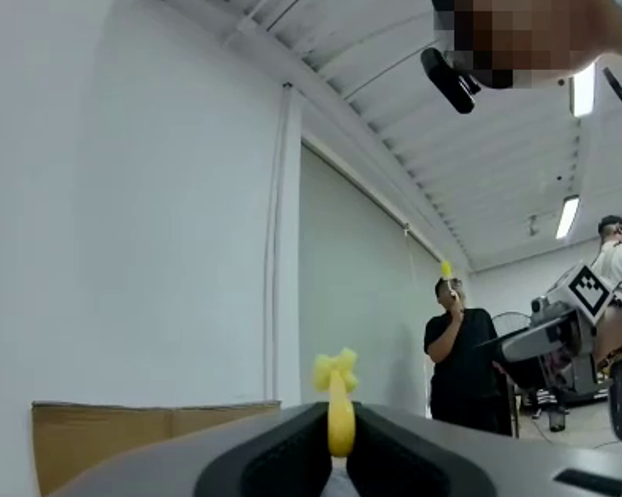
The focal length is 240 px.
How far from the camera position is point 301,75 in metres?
1.484

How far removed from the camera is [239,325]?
69.1cm

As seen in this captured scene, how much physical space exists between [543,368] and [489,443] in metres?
0.321

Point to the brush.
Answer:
(339, 401)

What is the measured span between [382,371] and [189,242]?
1.498 m

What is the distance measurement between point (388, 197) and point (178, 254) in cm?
218.3

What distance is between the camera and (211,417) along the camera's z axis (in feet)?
1.584

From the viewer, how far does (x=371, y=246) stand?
201.4 centimetres

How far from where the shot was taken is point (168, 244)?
63.4cm

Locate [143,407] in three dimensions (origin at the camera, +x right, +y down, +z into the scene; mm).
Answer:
(-392, 342, 413)

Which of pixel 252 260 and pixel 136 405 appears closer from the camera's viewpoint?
pixel 136 405

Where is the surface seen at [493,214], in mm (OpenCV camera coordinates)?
(2645, -589, 2989)

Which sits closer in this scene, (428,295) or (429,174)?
(429,174)

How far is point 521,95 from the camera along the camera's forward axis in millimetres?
1470

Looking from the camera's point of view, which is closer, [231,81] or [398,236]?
[231,81]

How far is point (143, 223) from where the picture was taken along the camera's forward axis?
23.66 inches

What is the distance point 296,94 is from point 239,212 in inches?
43.44

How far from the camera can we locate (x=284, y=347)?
734mm
